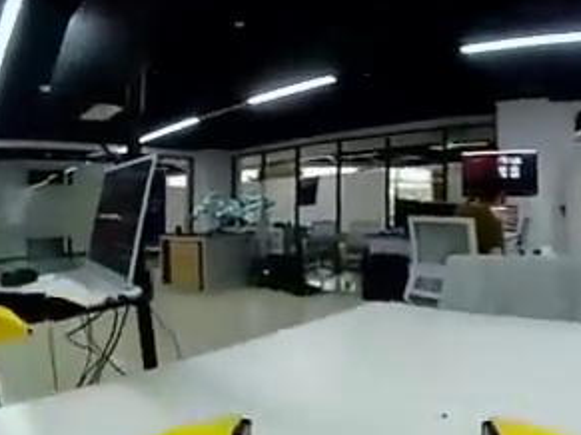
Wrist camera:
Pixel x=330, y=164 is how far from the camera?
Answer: About 5.82 m from the camera.
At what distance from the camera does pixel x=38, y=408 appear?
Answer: It's about 0.53 m away.
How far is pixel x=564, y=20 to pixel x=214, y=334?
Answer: Roughly 4.28 m.
